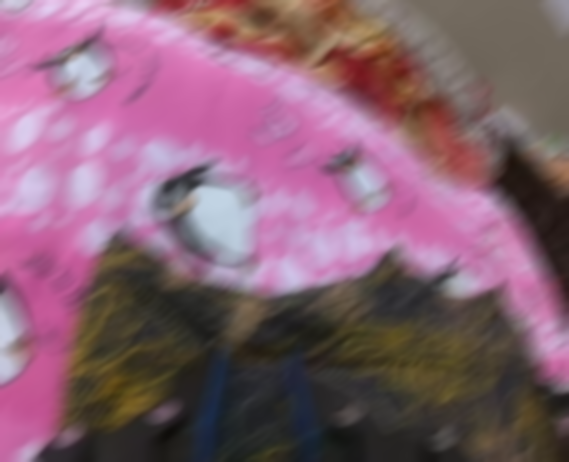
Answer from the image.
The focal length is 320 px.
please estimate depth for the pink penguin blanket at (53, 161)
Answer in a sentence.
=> From the look of it, the pink penguin blanket at (53, 161) is 0.108 m from the camera.
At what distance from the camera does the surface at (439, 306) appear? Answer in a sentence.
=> In this image, the depth of the surface at (439, 306) is roughly 0.179 m.
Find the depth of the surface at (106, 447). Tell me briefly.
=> The depth of the surface at (106, 447) is 0.053 m.
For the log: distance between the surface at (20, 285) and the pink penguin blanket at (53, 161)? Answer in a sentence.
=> The estimated distance from the pink penguin blanket at (53, 161) to the surface at (20, 285) is 0.058 m.
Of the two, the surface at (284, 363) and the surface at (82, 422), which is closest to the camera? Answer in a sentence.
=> Measured from the camera, the closer of the surface at (284, 363) and the surface at (82, 422) is the surface at (82, 422).
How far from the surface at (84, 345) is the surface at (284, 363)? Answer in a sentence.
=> The Euclidean distance from the surface at (284, 363) to the surface at (84, 345) measures 0.073 m.
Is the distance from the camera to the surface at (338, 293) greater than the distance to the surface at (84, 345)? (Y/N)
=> Y
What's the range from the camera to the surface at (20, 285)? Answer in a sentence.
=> From the viewpoint of this photo, the surface at (20, 285) is 0.080 m away.
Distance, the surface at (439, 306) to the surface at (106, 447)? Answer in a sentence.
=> Between the surface at (439, 306) and the surface at (106, 447), the distance is 0.191 m.
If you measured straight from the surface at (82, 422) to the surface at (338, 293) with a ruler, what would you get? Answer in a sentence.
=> The vector from the surface at (82, 422) to the surface at (338, 293) has a length of 0.120 m.
